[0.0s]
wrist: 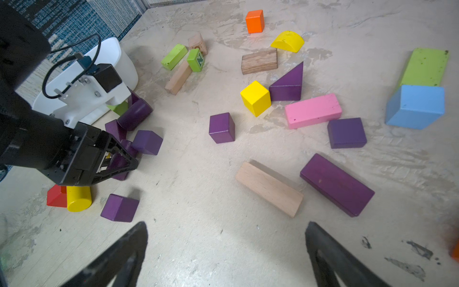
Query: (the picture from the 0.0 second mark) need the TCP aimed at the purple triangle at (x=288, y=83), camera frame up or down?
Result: up
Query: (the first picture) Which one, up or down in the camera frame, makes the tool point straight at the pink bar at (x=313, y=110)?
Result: up
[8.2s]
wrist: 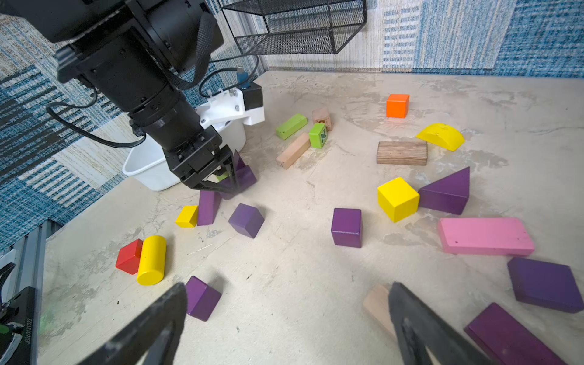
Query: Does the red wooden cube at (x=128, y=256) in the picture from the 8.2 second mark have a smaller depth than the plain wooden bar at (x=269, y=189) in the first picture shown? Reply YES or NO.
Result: NO
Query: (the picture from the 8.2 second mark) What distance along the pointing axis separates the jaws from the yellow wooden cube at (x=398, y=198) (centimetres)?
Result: 12.7cm
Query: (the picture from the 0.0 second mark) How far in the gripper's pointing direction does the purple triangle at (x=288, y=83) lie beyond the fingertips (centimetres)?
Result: 16.3cm
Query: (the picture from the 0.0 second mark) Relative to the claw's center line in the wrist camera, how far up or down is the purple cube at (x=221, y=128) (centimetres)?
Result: 0.6cm up
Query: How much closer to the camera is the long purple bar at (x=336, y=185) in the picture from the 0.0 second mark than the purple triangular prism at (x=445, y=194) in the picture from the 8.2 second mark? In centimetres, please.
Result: 4.5cm
